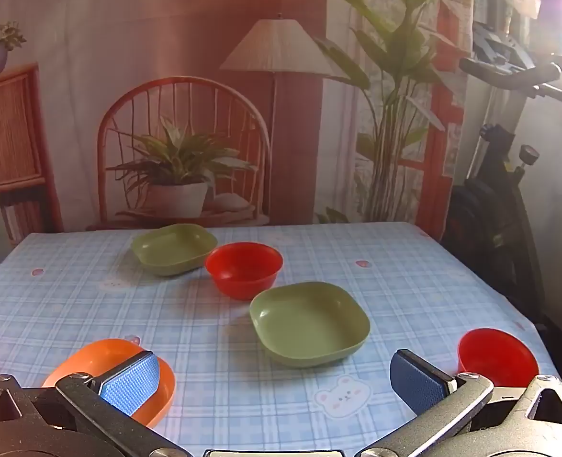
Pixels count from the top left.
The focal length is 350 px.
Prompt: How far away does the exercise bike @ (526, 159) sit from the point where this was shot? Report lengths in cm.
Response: 74.9

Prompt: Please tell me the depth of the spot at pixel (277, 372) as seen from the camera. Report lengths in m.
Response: 0.407

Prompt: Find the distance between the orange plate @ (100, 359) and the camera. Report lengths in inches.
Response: 15.1

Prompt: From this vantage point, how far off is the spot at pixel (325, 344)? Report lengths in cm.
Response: 44.9

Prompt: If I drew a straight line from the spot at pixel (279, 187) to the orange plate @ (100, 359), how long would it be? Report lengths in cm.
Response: 60.6

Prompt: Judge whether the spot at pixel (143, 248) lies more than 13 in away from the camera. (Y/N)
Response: Y

